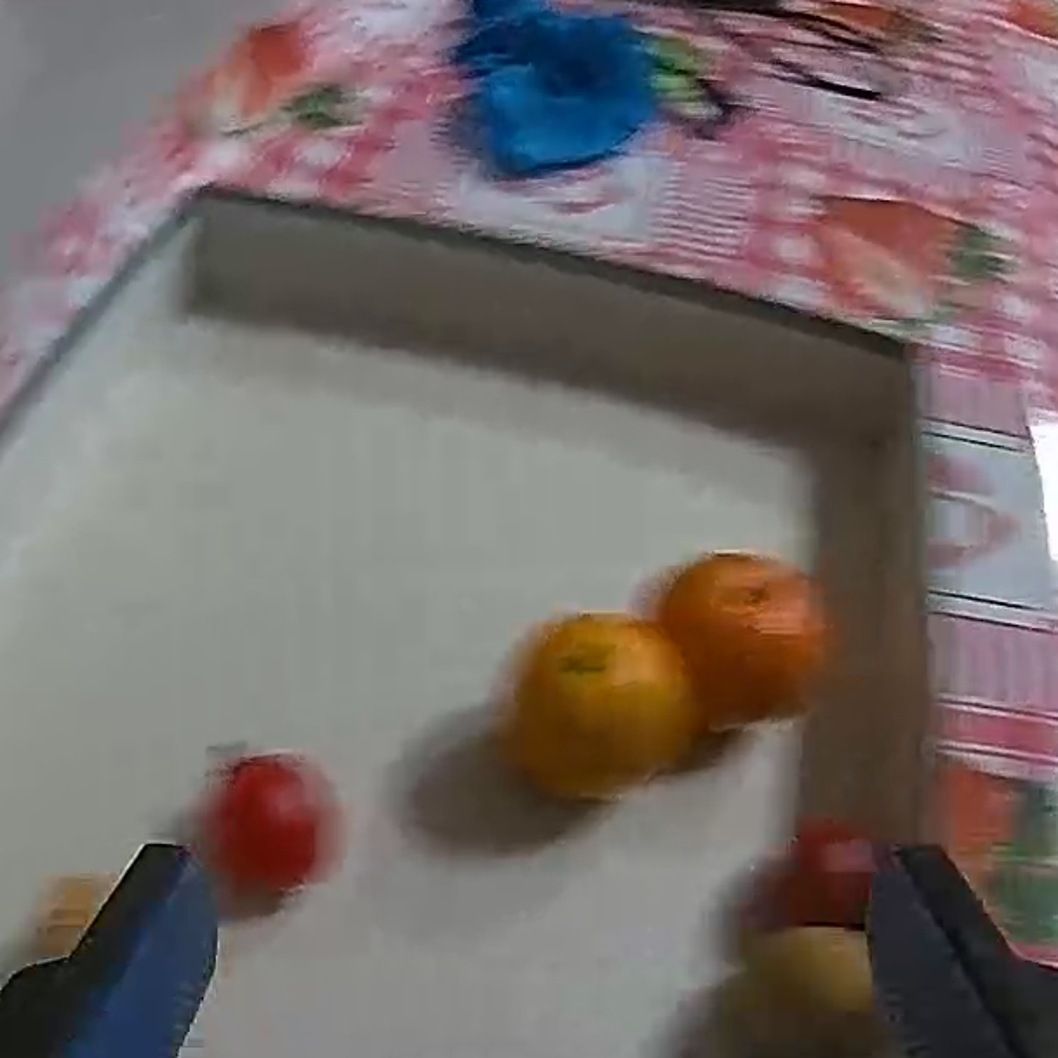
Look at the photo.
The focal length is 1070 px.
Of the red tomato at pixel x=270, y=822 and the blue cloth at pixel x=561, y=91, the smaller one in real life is the red tomato.
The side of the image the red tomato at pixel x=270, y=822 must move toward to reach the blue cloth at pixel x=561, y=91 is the right.
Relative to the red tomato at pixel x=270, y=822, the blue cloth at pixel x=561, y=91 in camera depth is farther.
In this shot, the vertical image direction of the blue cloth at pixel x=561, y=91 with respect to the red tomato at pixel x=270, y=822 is up.
